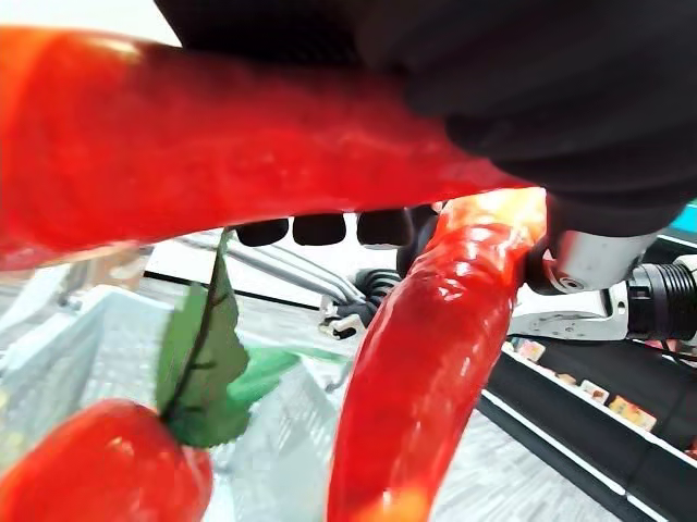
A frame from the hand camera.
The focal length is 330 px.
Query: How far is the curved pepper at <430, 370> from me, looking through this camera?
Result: Around 0.121m.
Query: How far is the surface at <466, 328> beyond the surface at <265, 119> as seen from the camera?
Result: Around 0.068m.
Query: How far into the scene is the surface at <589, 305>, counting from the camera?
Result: Around 0.259m.
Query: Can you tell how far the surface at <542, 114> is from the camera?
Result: Around 0.052m.
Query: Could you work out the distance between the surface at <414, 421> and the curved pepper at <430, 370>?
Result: Around 0.019m.
